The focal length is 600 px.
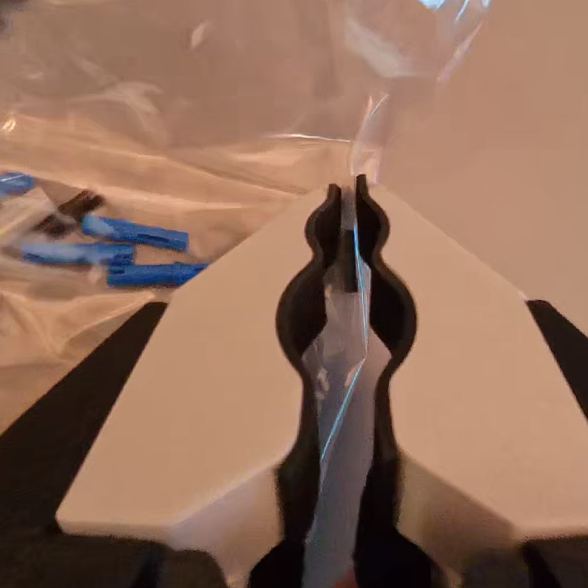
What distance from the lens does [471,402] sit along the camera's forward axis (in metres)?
0.077

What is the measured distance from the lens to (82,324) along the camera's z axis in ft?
0.490

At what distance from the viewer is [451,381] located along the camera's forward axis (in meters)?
0.080

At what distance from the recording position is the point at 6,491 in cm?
7.2

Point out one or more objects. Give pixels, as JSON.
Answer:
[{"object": "clear plastic bag", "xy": [115, 10]}]

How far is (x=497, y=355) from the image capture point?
83 mm
